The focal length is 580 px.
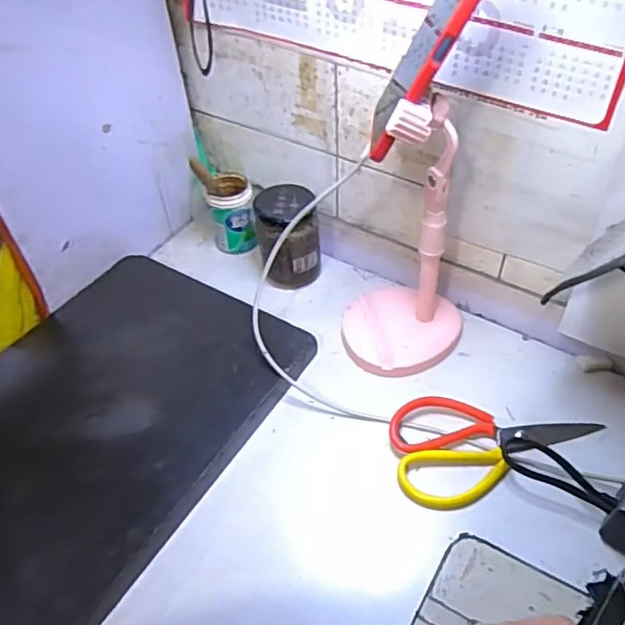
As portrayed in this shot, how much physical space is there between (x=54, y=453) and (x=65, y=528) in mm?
66

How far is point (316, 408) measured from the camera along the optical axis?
566 mm

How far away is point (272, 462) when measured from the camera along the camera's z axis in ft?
1.743

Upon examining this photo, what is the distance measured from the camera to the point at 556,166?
0.502 metres

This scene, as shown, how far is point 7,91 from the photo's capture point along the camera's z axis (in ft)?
1.756

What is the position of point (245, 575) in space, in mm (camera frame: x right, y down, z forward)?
(-54, 214, 464)

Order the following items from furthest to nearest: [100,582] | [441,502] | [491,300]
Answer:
[491,300], [441,502], [100,582]

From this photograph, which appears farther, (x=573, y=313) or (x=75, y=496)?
(x=573, y=313)

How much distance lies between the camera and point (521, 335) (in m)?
0.617

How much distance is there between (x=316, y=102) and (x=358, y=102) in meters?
0.052

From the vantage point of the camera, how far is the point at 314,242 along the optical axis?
65.5cm

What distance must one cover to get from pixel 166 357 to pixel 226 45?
32.9 cm

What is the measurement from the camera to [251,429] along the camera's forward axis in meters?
0.546

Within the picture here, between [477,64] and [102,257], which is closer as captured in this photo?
[477,64]

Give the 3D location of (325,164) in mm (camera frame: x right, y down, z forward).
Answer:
(17, -163, 663)

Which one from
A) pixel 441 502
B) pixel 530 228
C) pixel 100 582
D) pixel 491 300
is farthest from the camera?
pixel 491 300

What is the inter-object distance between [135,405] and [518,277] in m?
0.403

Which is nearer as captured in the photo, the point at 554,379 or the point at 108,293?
the point at 554,379

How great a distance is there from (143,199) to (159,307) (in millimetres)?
146

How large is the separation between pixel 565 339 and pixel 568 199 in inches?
6.30

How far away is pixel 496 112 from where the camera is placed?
1.662 ft

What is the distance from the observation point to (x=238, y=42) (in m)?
0.624

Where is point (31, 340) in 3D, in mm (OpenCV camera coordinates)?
(-289, 32, 640)
